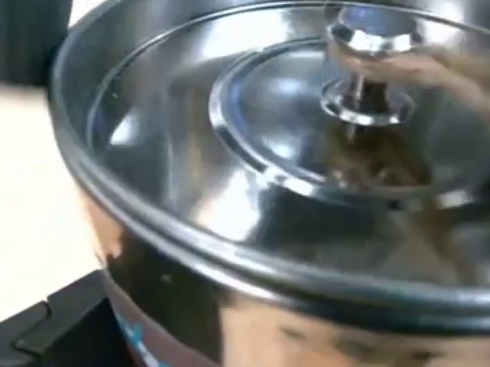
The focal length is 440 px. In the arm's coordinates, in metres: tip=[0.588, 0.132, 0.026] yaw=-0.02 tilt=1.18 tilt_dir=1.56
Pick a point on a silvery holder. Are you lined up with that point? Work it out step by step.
Silvery holder: pixel (360, 196)
Spot straight below the gripper: (330, 259)
Offset right in the picture ≈ 0.004 m
Offset up in the picture ≈ -0.007 m, ignoring height (the point only appears above the landing spot because of the viewpoint)
Picture right, in the arm's axes = (cos(yaw), sin(yaw)) = (cos(-0.02), sin(-0.02)) = (1.000, -0.020)
Picture up, in the arm's axes = (-sin(yaw), cos(yaw)) = (0.020, 1.000)
Move = offset right · picture right + offset up · picture up = 0.004 · (1.000, -0.020) + (-0.007) · (0.020, 1.000) = (0.004, -0.007) m
Goal = tip + move = (0.588, 0.132) + (0.004, -0.007) = (0.592, 0.125) m
Length of the move = √(0.004² + (-0.007)²) = 0.008 m
Lined up (within 0.02 m)? 0.008 < 0.02, so yes
